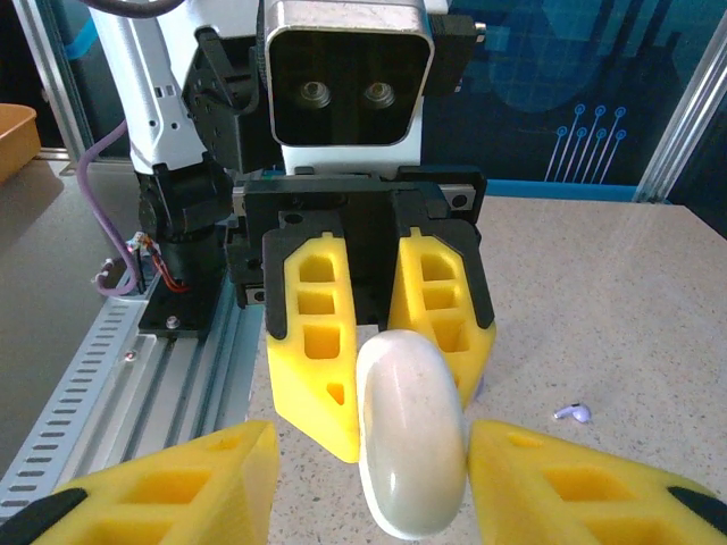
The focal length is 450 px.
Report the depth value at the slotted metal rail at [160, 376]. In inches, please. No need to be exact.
16 inches.
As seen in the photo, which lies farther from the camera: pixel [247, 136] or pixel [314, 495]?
Pixel [314, 495].
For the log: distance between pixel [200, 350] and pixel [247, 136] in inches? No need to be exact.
10 inches.
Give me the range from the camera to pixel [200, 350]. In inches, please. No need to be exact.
18 inches.
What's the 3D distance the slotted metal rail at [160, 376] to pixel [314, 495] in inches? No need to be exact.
7 inches.
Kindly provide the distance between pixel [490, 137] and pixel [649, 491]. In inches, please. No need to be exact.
31 inches.
